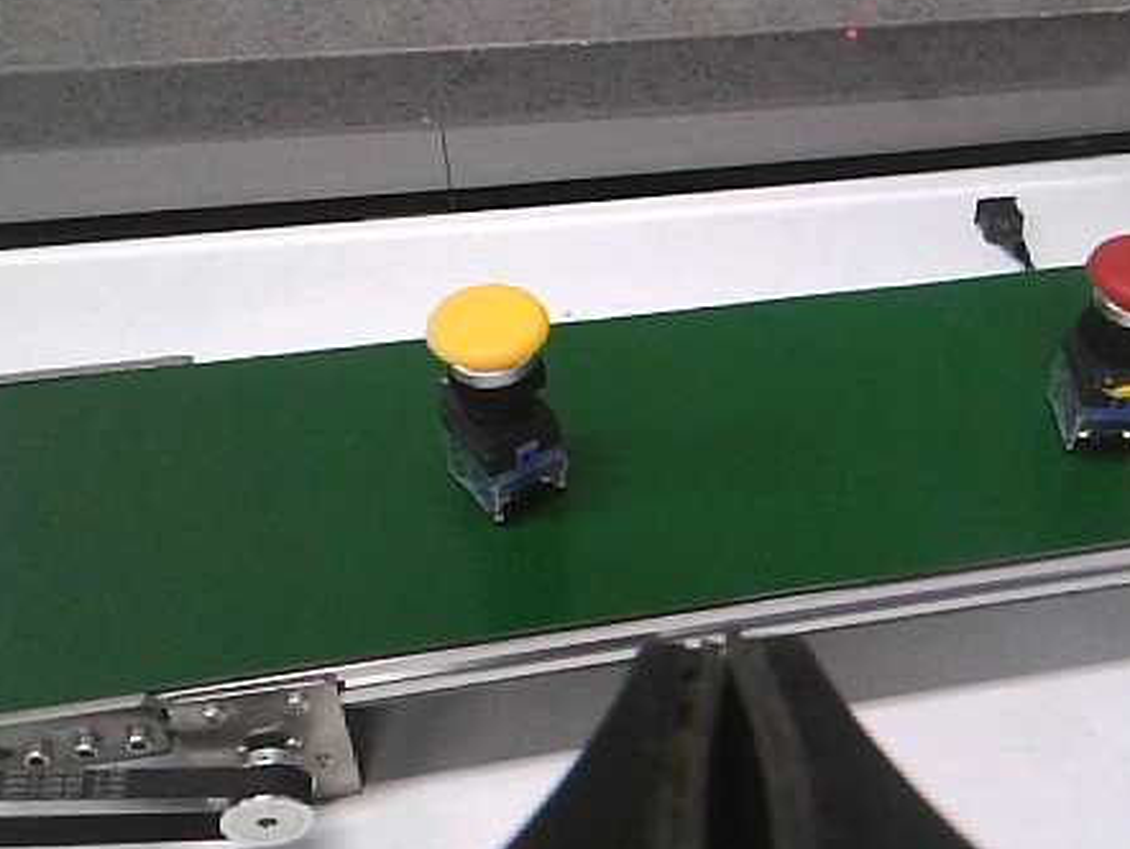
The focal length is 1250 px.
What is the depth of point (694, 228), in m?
0.662
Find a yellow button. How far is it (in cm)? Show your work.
Location: (489, 326)
Opposite edges: (428, 328), (548, 328)
Span in the image = 548 - 428 = 120 px
True span ≈ 3.6 cm
Depth = focal length × true span / span in the image = 1250 × 3.6 / 120 = 37.5 cm
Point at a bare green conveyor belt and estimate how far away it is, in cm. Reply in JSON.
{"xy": [170, 528], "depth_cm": 42.0}
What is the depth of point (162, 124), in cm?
59.8
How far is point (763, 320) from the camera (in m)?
0.503
